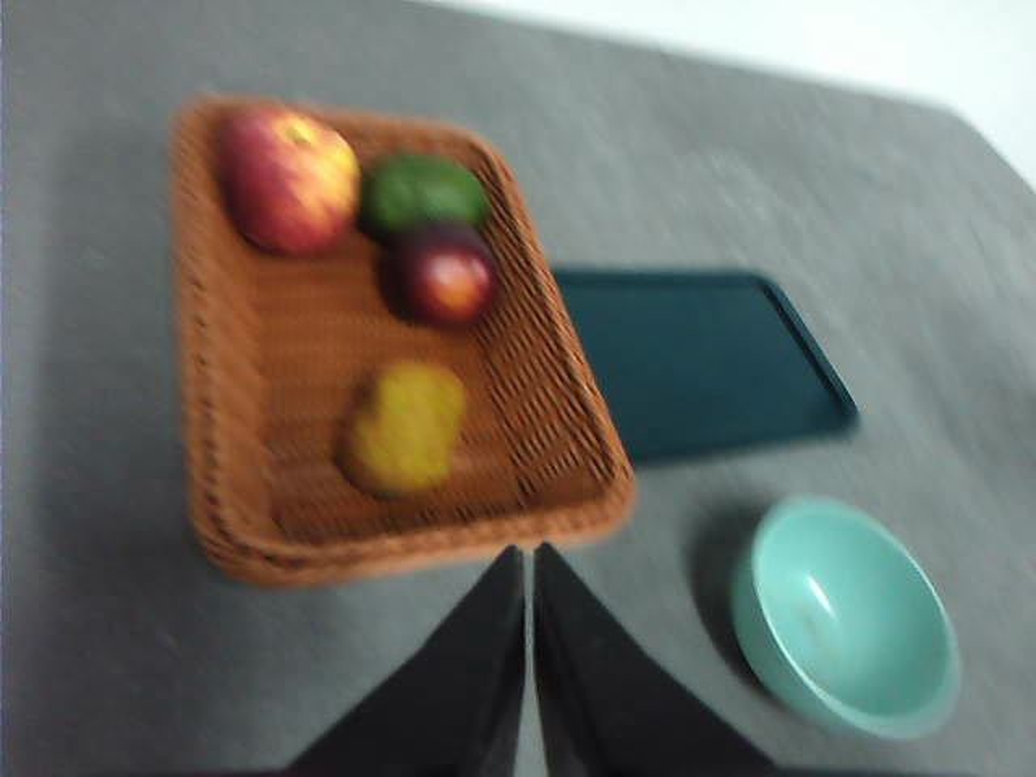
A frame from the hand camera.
What's the actual width across the golden oval fruit?
(1) 1.7 centimetres
(2) 2.9 centimetres
(3) 5.0 centimetres
=> (3) 5.0 centimetres
Please tell me the depth of the wicker basket as seen from the camera.
(1) 66.3 centimetres
(2) 30.9 centimetres
(3) 142.3 centimetres
(4) 305.4 centimetres
=> (2) 30.9 centimetres
I need the actual distance from the wicker basket @ column 243, row 488 to the apple @ column 290, row 178, not the on-screen one.
(1) 16.7 centimetres
(2) 8.2 centimetres
(3) 34.0 centimetres
=> (1) 16.7 centimetres
